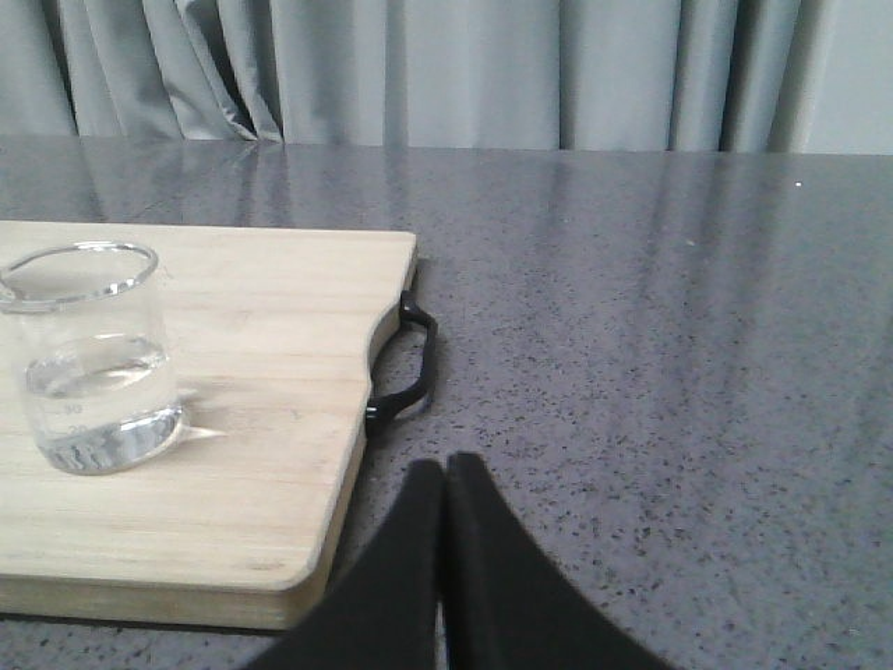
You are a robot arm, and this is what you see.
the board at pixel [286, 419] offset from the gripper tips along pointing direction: 11.7 centimeters
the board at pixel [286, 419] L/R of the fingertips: Left
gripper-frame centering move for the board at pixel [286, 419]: Left 5.7 centimeters, down 4.7 centimeters
